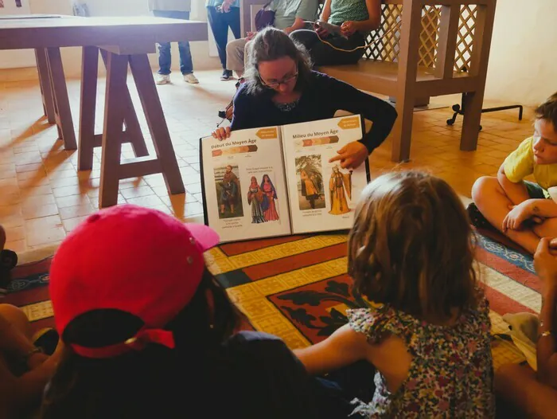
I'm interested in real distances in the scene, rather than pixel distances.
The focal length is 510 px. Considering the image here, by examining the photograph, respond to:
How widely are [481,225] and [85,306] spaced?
4.69 ft

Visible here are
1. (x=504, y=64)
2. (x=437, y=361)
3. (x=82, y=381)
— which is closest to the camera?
(x=82, y=381)

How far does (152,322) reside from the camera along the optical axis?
20.7 inches

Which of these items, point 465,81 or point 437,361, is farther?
point 465,81

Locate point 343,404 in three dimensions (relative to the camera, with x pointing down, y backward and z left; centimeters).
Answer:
(32, -84, -11)

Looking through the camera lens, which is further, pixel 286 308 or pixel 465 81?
pixel 465 81

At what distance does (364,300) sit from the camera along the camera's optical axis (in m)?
1.24

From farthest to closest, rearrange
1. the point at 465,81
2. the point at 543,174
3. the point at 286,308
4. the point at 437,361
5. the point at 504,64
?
the point at 504,64 → the point at 465,81 → the point at 543,174 → the point at 286,308 → the point at 437,361

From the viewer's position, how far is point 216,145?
1.58 meters

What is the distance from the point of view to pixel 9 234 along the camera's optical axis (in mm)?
1654

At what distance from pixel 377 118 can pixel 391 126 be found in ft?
0.16

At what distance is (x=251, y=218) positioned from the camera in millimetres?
1573

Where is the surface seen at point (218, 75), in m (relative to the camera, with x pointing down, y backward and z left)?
(-1.31, -4.98, 0.59)

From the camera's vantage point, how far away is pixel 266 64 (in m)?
1.54

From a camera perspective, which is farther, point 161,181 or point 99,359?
point 161,181

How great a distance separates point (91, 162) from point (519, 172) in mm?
1733

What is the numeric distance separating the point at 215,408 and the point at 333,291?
0.79m

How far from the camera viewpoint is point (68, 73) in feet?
16.0

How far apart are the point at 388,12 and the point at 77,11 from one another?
10.4 ft

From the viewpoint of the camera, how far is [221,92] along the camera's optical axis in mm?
4125

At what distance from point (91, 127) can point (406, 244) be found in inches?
73.8

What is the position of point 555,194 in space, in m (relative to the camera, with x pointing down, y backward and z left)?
(-0.04, -1.45, -0.79)

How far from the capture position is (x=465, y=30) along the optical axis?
3.84m
